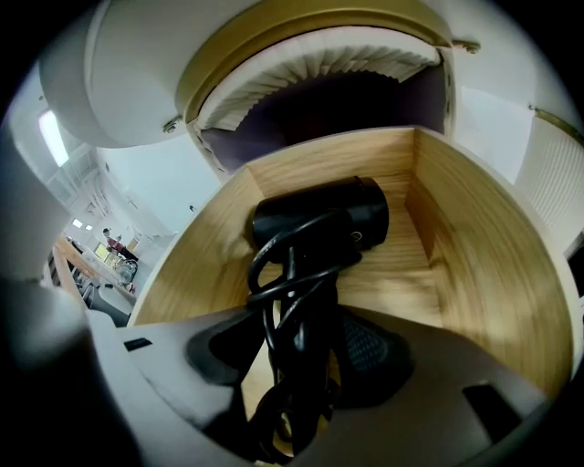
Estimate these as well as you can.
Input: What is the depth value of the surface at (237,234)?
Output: The depth is 148 mm.
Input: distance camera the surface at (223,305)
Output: Somewhere near 119 mm.
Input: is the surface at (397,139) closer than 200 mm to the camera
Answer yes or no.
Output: yes
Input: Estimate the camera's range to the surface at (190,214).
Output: 1248 mm or so.
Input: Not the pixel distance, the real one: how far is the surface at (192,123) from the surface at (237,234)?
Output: Approximately 148 mm.
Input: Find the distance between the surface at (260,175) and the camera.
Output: It's 174 mm away.
